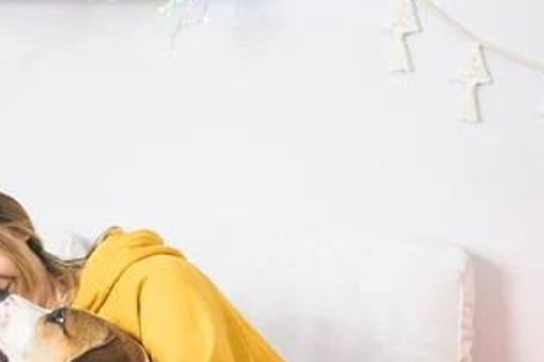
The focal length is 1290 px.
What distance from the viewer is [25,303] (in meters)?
1.52

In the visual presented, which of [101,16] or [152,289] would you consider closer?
[152,289]

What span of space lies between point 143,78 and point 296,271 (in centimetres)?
53

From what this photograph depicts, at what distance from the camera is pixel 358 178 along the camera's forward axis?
2.58 m

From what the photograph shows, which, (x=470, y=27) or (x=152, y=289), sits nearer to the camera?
(x=152, y=289)

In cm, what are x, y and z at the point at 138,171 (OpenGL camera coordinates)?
(-27, 2, -263)

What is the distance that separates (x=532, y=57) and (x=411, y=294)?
1.75ft

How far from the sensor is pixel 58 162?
265 cm

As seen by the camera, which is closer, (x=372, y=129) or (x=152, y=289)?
(x=152, y=289)

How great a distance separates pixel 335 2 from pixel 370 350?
2.27 feet

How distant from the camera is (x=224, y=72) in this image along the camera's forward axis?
260 centimetres

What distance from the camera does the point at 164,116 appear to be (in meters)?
2.62

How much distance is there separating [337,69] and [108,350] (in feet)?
3.96

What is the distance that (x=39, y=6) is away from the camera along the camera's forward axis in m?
2.63

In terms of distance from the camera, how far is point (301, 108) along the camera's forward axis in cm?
259

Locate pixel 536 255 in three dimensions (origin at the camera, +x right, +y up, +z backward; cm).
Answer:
(52, -15, -256)

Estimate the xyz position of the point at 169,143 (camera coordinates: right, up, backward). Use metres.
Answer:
(-0.21, 0.08, -2.62)

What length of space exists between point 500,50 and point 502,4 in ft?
0.29

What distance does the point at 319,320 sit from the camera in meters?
2.38

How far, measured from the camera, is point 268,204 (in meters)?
2.61

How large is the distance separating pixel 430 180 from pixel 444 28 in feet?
0.97
